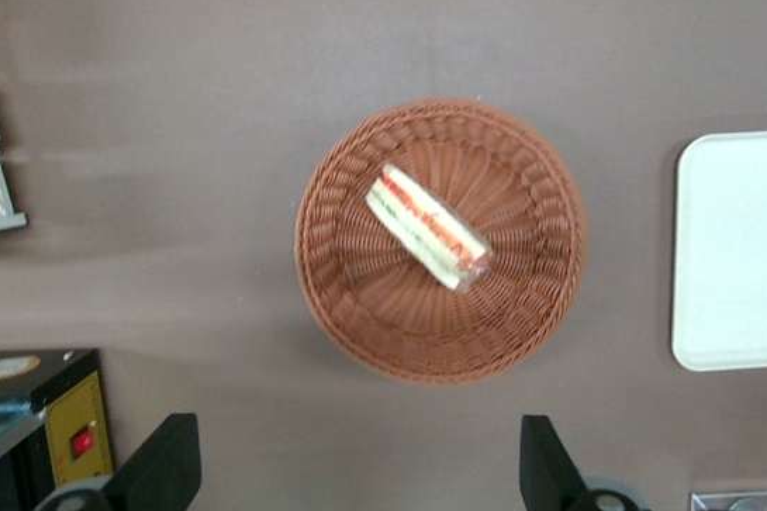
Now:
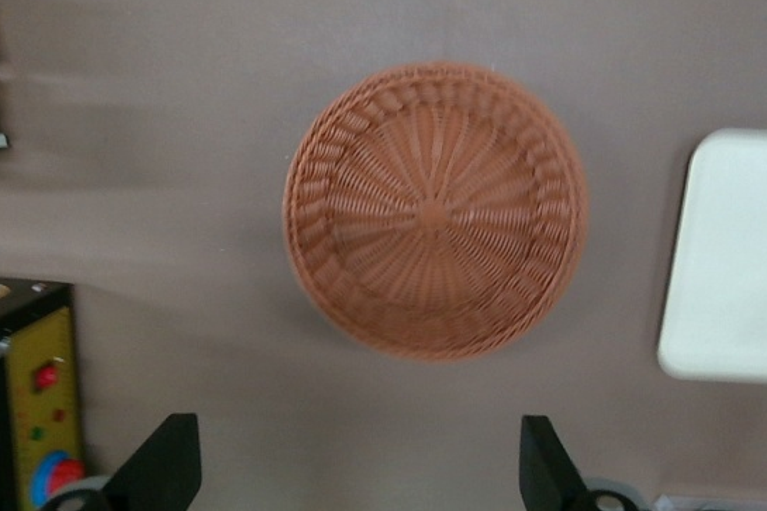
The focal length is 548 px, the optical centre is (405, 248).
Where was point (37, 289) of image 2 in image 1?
[66, 357]
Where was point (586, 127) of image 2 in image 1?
[574, 143]
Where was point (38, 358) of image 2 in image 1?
[75, 425]
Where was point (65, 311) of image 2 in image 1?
[95, 376]
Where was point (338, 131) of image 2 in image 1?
[340, 175]
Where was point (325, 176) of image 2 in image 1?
[332, 218]
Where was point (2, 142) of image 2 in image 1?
[22, 221]
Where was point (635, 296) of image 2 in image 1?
[642, 298]
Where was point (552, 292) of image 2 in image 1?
[561, 304]
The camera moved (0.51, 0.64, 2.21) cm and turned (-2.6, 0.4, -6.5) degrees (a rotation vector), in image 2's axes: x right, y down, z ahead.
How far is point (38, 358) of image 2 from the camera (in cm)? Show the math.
In image 1: (75, 425)
Lens distortion: small
With the camera's turn undone = (75, 425) rotated by (2.6, -0.4, 6.5) degrees = (57, 361)
Shift in x = 57 - 38 = 19 px
Pixels from centre = 57 - 405 = -348 px
Depth = (focal length · move right - pixels from centre · move ahead) / shift = (548 · 0.51 - (-348) · 2.21) / 19 = (279.48 - (-769.08)) / 19 = 1048.56 / 19 = 55.2 cm
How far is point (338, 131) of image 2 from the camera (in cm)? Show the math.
In image 1: (340, 175)
Lens distortion: small
With the camera's turn undone = (340, 175) rotated by (2.6, -0.4, 6.5) degrees = (346, 142)
Shift in y = 142 - 131 = 11 px
Pixels from centre = 142 - 248 = -106 px
Depth = (focal length · move down - pixels from centre · move ahead) / shift = (548 · 0.64 - (-106) · 2.21) / 11 = (350.72 - (-234.26)) / 11 = 584.98 / 11 = 53.2 cm
